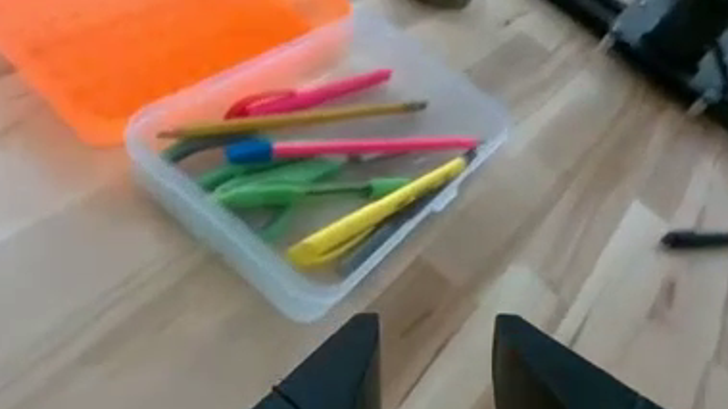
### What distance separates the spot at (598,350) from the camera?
Around 35.2 cm

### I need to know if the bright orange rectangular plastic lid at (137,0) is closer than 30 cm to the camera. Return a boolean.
False

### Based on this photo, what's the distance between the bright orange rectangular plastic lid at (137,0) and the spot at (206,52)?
Around 5.2 cm

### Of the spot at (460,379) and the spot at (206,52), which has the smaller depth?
The spot at (460,379)

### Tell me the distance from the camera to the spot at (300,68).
Around 40.2 cm

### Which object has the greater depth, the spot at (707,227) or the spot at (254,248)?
The spot at (707,227)

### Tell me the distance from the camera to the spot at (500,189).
Around 41.8 cm

